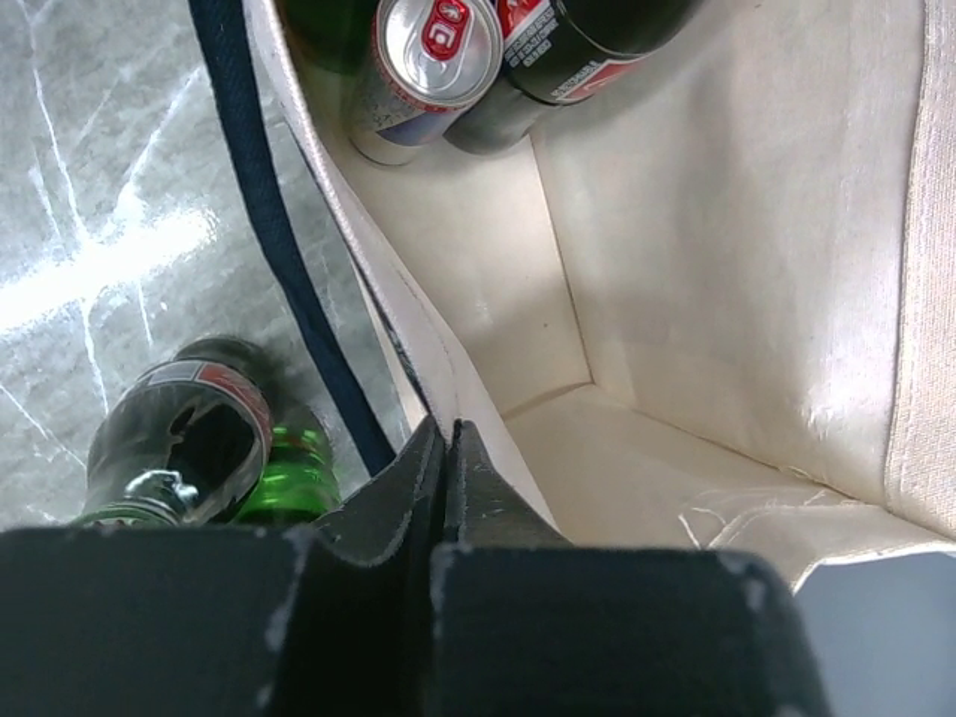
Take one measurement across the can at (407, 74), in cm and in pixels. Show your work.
Actual size ≈ 4.7 cm
Edge pixels: (367, 64), (481, 94)
Size in the image = √((481 − 367)² + (94 − 64)²) = 118 px
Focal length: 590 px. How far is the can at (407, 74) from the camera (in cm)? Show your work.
Depth = focal length × actual size / size in the image = 590 × 4.7 / 118 = 23.5 cm
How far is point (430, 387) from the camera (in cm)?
13.6
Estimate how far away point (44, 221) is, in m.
0.307
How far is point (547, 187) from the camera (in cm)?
38.2
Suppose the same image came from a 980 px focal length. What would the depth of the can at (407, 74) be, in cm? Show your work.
Depth = focal length × actual size / size in the image = 980 × 4.7 / 118 = 39.0 cm
